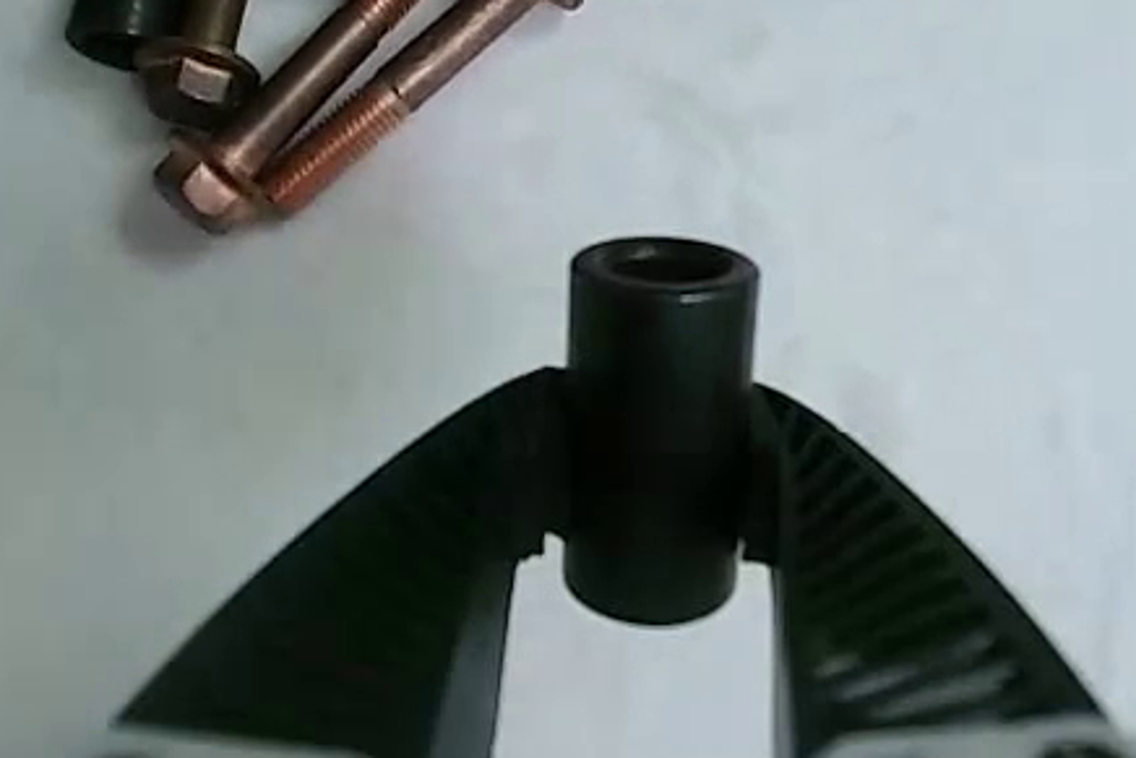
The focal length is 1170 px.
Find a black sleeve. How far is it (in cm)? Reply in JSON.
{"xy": [663, 405], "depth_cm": 12.4}
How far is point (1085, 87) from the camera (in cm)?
24.0
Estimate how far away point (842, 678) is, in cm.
9.0
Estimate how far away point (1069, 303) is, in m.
0.23
